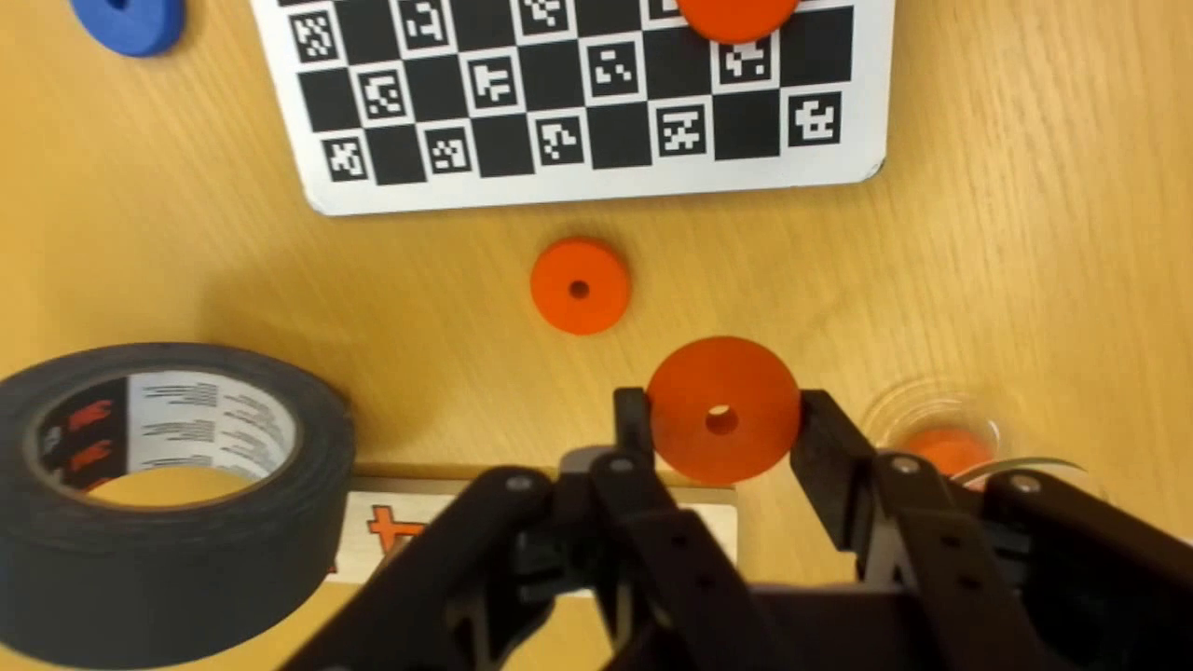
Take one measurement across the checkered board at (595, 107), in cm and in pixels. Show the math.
Physical span ~ 20.2 cm
Opposite edges: (281, 107), (887, 107)
Apparent span = 887 - 281 = 606 px
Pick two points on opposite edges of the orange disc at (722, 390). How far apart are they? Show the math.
Physical span ~ 3.5 cm
Opposite edges: (716, 337), (734, 482)
Apparent span = sqrt((734 - 716)**2 + (482 - 337)**2) = 146 px
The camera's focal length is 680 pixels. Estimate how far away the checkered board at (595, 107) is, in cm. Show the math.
Depth = focal length * physical span / apparent span = 680 * 20.2 / 606 = 22.7 cm
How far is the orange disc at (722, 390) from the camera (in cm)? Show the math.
Depth = focal length * physical span / apparent span = 680 * 3.5 / 146 = 16.3 cm
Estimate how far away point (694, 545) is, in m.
0.095
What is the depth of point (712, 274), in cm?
25.1
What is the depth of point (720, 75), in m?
0.207
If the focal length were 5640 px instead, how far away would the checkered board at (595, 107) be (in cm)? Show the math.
Depth = focal length * physical span / apparent span = 5640 * 20.2 / 606 = 188.0 cm
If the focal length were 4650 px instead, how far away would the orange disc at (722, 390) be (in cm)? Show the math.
Depth = focal length * physical span / apparent span = 4650 * 3.5 / 146 = 111.5 cm
